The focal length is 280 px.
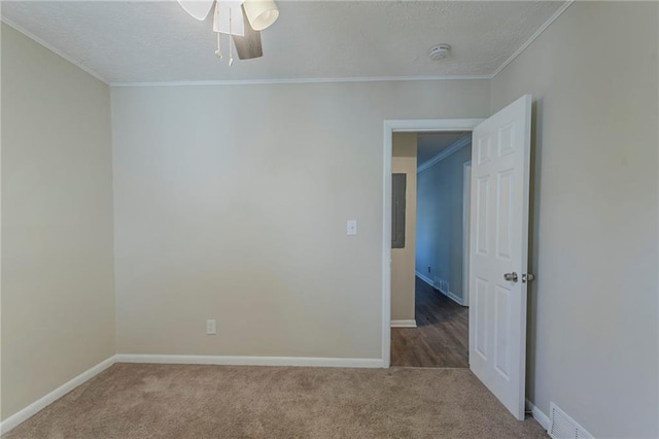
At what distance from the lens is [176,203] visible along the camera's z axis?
241cm

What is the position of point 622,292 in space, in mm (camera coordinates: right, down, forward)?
(1286, 319, 1231)

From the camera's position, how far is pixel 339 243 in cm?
238

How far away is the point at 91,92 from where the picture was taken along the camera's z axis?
222 cm

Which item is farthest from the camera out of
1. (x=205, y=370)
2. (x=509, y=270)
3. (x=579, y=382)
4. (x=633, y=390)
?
(x=205, y=370)

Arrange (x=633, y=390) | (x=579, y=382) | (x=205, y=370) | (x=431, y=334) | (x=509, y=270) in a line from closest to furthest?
(x=633, y=390)
(x=579, y=382)
(x=509, y=270)
(x=205, y=370)
(x=431, y=334)

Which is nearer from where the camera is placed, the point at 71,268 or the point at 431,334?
the point at 71,268

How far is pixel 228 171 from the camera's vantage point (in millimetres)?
2387

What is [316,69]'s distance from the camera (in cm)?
217

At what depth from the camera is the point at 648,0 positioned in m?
1.13

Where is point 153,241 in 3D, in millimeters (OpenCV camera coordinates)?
(-1518, 191, 2426)

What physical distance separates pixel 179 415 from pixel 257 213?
58.0 inches

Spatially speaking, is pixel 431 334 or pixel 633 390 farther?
pixel 431 334

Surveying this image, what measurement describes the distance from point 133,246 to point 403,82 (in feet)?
8.80

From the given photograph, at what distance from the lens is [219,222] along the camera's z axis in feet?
7.88

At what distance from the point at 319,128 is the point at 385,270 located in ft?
4.31

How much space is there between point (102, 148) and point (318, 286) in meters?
2.12

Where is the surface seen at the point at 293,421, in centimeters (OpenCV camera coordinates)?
(-22, 125, 174)

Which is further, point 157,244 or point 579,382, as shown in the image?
point 157,244

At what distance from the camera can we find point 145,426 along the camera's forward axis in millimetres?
1710

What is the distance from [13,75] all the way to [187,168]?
1.08m

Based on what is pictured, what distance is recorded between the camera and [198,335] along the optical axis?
244 centimetres

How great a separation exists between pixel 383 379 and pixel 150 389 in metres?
1.75
